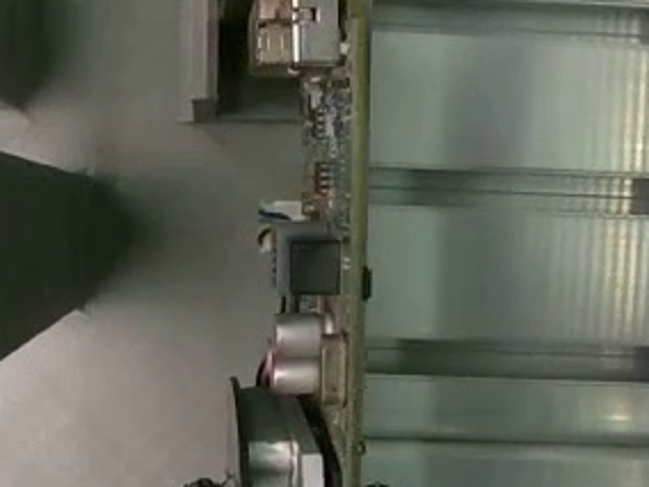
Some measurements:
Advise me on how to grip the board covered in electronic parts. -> Gently by its edges, avoiding the components.
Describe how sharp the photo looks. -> The photo is rather soft and low in detail, with the dark shape on the left especially blurry.
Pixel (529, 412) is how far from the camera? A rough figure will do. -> 22 centimeters
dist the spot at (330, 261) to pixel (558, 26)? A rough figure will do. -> 11 centimeters
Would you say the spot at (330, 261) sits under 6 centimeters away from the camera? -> no
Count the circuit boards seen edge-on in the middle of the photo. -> There is one circuit board seen edge-on.
